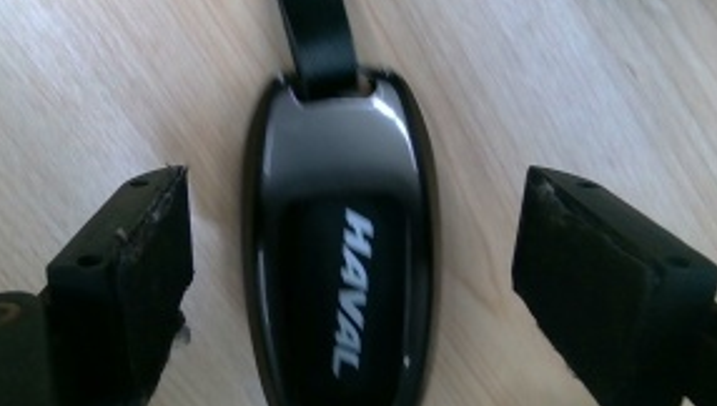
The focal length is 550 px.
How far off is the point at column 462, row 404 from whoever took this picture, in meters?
0.140 meters
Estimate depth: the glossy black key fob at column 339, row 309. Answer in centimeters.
11.2 centimeters
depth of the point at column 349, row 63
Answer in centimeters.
10.4 centimeters
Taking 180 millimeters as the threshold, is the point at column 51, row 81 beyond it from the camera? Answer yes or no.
No
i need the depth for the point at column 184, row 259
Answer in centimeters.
9.3 centimeters
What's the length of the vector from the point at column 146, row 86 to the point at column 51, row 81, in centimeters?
2.0 centimeters
